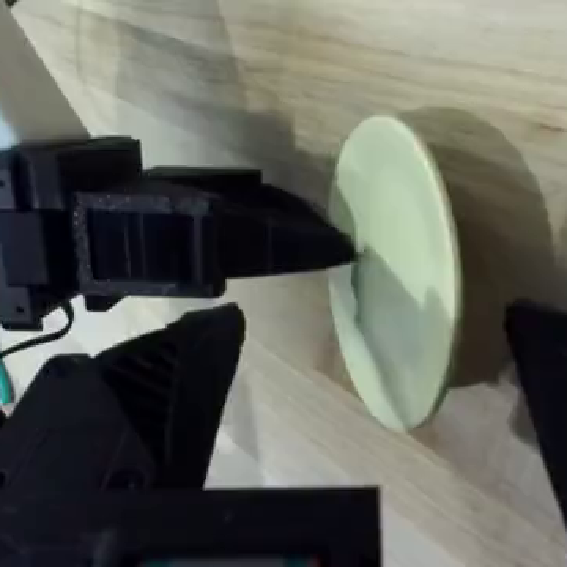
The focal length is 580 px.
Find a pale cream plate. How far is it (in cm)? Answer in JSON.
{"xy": [397, 290], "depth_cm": 20.8}
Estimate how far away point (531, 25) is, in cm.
18.5
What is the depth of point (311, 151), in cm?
26.4
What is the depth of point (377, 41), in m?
0.23
